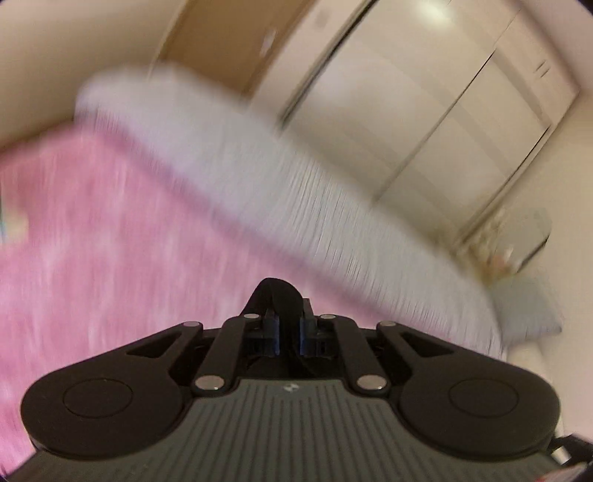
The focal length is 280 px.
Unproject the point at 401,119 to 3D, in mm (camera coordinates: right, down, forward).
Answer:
(741, -794, 1696)

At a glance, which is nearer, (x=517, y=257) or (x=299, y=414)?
(x=299, y=414)

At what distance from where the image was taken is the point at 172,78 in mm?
830

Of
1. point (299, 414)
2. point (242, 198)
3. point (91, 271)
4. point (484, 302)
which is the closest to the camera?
point (299, 414)

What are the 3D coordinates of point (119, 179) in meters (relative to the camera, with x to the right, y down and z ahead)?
(-0.430, -0.141, 0.588)

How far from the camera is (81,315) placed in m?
0.345

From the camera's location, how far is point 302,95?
1.731 metres

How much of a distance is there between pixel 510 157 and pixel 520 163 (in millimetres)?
123

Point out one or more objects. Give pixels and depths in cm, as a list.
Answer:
- grey cushion (526, 308): 99.4 cm
- brown door (237, 41): 154.8 cm
- pink bedspread (104, 237): 47.1 cm

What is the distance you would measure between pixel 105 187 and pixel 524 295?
5.837ft

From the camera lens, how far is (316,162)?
1.031m

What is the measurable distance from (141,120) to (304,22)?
1.414m

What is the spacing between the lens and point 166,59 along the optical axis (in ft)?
5.435

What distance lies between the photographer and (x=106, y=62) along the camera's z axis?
1078 millimetres

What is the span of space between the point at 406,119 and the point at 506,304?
1.328 metres

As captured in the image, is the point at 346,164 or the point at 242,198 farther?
the point at 346,164

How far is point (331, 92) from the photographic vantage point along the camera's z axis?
1679 millimetres

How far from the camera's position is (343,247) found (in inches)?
31.22
